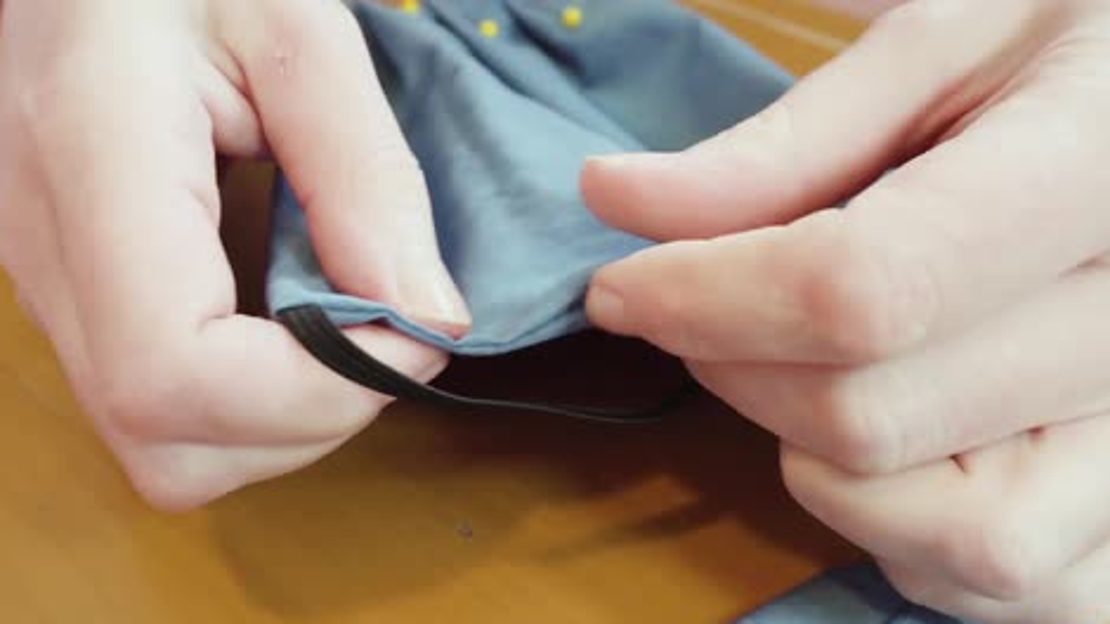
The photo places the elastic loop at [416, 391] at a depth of 21 cm.
